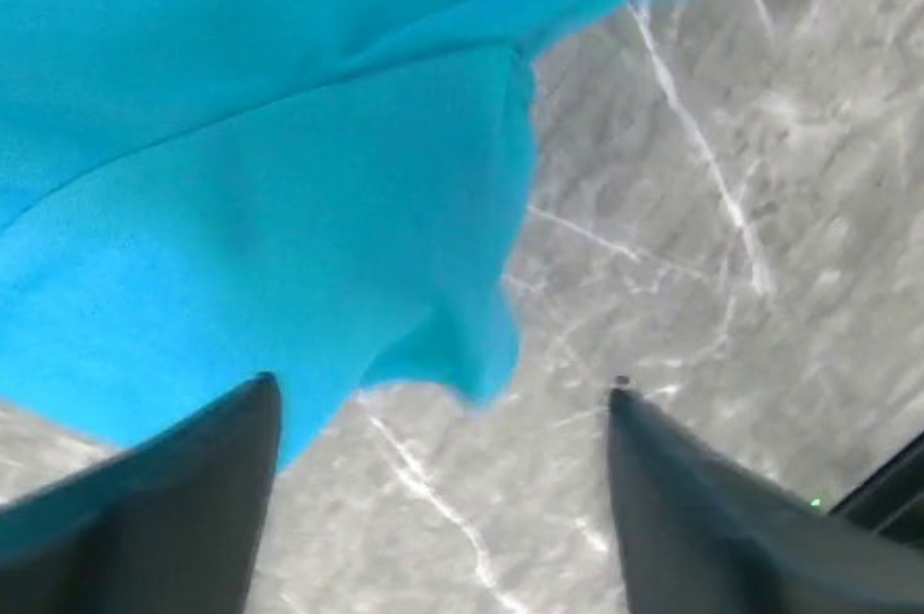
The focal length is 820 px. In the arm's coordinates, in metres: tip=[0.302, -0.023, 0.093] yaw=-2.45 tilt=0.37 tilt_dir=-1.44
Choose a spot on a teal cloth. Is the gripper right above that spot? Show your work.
Teal cloth: pixel (172, 76)
Spot straight below the gripper: (392, 212)
Error right in the picture ~ -0.049 m
Error up in the picture ~ 0.038 m
Picture right, in the arm's axes = (cos(yaw), sin(yaw)) = (cos(-2.45), sin(-2.45)) = (-0.770, -0.638)
Picture up, in the arm's axes = (-sin(yaw), cos(yaw)) = (0.638, -0.770)
Move = error right * picture right + error up * picture up = -0.049 * (-0.770, -0.638) + 0.038 * (0.638, -0.770) = (0.062, 0.002) m
New position = tip + move = (0.302, -0.023) + (0.062, 0.002) = (0.364, -0.021) m
Distance to move = sqrt(0.062**2 + 0.002**2) = 0.062 m
Lined up (within 0.02 m)? 0.062 >= 0.02, so no
